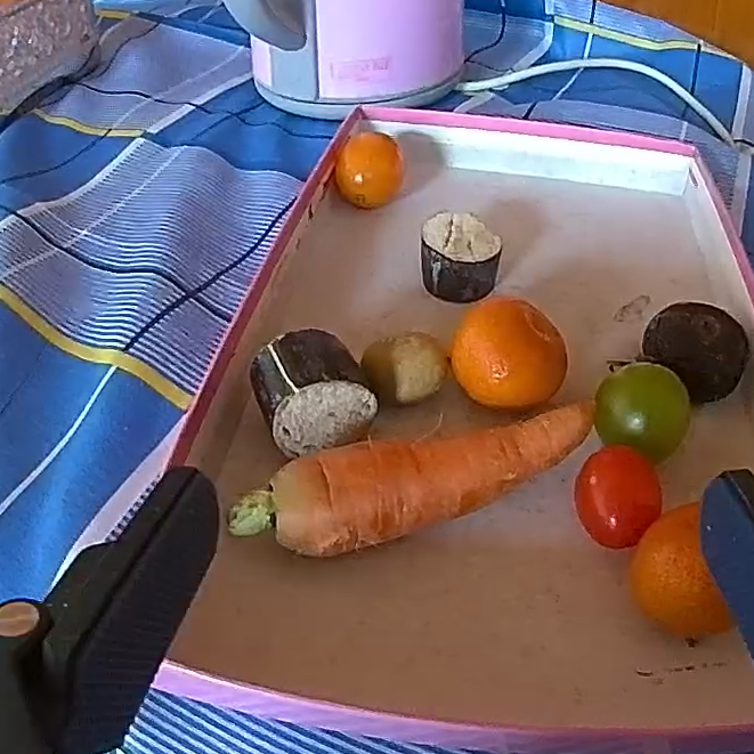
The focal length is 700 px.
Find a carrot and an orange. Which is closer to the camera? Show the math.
Carrot: pixel (351, 496), depth ≈ 17.8 cm
Orange: pixel (510, 358), depth ≈ 22.4 cm
Compare the depths: 17.8 < 22.4
Closer: carrot
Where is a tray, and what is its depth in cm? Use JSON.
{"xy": [497, 631], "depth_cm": 17.6}
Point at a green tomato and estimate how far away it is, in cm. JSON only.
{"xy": [643, 404], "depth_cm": 21.2}
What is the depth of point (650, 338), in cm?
24.9
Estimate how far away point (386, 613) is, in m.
0.177
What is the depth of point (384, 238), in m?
0.318
